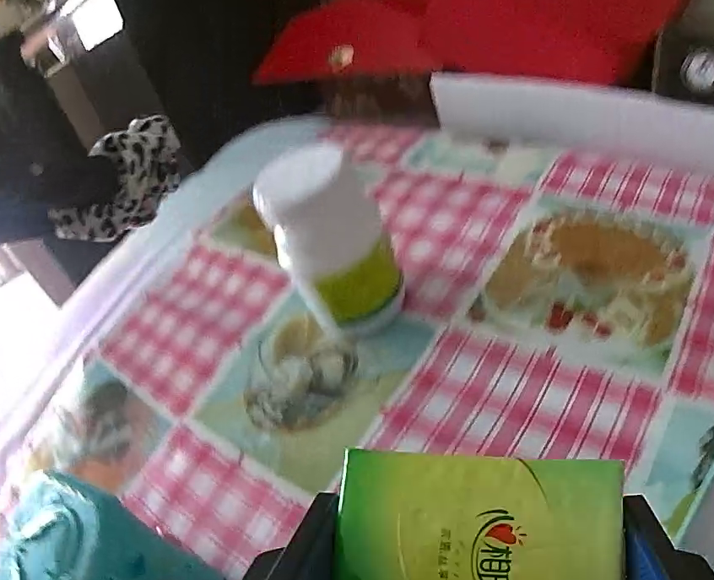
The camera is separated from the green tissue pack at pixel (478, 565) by 4 inches.
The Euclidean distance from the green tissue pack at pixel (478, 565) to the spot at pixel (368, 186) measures 14 inches.
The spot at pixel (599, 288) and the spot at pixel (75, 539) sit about 11 inches from each other.
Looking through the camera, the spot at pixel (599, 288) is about 10 inches away.
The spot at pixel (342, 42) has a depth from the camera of 23 inches.
